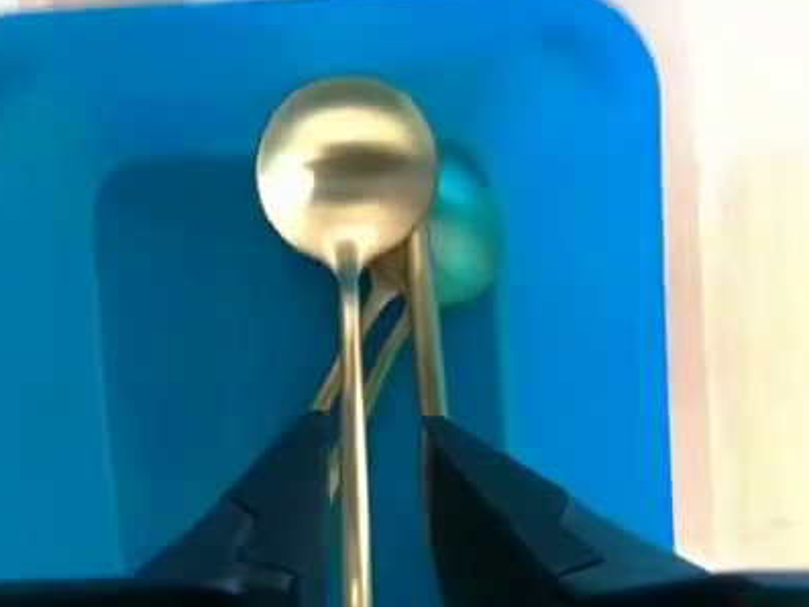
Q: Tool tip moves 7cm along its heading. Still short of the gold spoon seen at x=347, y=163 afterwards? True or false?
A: False
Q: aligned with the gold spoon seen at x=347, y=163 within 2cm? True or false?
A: False
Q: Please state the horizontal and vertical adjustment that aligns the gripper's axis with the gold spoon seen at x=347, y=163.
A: Left by 0.6cm / up by 4.1cm
